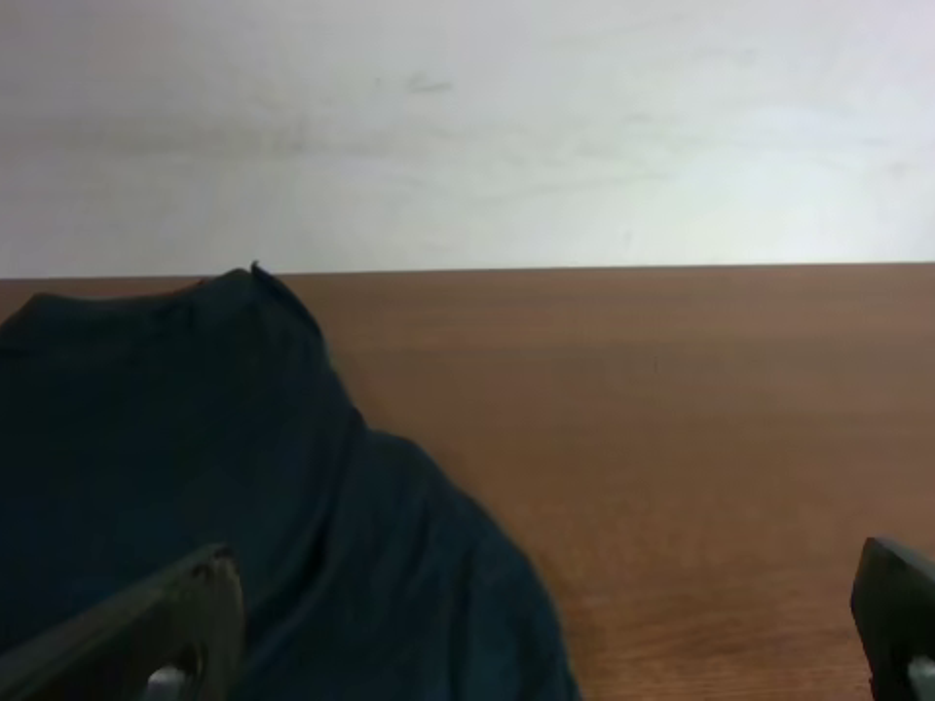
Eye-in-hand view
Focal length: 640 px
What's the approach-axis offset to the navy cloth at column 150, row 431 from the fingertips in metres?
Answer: Around 0.239 m.
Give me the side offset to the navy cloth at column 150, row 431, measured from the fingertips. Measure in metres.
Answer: Left: 0.237 m.
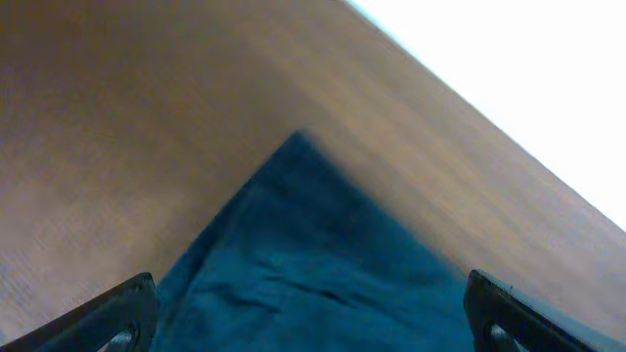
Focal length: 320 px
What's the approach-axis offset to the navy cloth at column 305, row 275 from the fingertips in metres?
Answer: Around 0.102 m.
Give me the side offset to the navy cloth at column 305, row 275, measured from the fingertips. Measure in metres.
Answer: Left: 0.006 m.
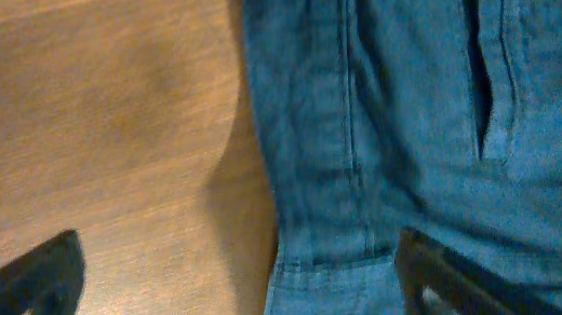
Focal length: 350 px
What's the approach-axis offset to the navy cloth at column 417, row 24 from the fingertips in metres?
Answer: Around 0.091 m.
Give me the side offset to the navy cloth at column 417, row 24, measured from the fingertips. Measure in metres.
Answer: Right: 0.080 m.
